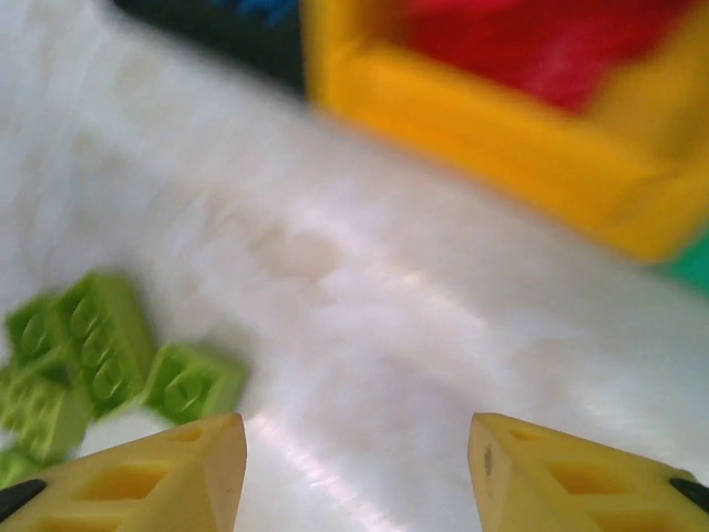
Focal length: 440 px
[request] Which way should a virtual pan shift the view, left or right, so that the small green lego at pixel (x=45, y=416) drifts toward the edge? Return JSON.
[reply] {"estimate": "right"}
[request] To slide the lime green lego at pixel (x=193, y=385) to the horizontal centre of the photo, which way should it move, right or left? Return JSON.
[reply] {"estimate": "right"}
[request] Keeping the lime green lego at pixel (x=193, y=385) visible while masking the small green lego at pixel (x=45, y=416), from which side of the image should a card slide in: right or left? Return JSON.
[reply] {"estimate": "left"}
